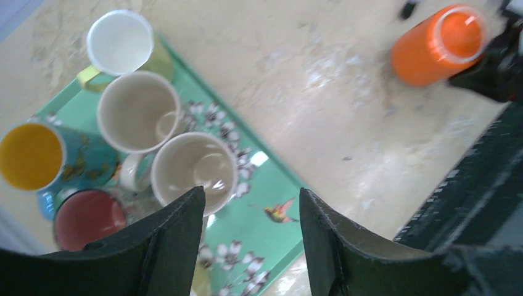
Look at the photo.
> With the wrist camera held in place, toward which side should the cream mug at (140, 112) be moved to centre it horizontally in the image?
Right
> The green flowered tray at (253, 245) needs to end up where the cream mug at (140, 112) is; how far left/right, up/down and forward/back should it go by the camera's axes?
Left: 14.6 cm, up: 19.9 cm, back: 6.6 cm
